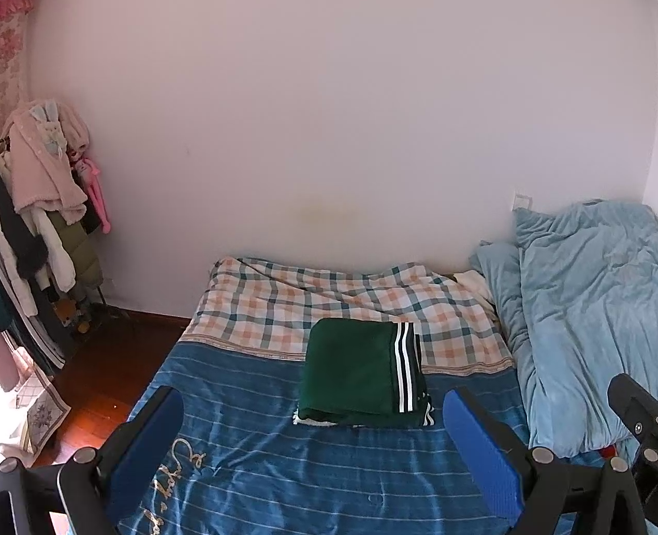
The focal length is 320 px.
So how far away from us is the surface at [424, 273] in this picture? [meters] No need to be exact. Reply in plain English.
The camera's distance to the surface at [424, 273] comes out to 1.5 meters.

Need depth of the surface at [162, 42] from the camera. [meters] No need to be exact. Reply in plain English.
From the lens, the surface at [162, 42] is about 1.1 meters away.

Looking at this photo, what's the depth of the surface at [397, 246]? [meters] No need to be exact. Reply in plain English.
The camera sees the surface at [397, 246] at a depth of 1.6 meters.

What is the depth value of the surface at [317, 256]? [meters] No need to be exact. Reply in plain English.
From the look of it, the surface at [317, 256] is 1.6 meters from the camera.

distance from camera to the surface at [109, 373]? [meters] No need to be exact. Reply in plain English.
From where the picture was taken, the surface at [109, 373] is about 1.6 meters away.

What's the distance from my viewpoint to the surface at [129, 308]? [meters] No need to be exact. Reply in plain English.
The surface at [129, 308] is at a depth of 2.1 meters.

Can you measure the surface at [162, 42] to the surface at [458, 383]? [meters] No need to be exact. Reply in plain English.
The straight-line distance between the surface at [162, 42] and the surface at [458, 383] is 2.0 meters.

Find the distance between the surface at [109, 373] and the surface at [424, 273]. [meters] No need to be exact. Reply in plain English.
The distance from the surface at [109, 373] to the surface at [424, 273] is 2.0 meters.

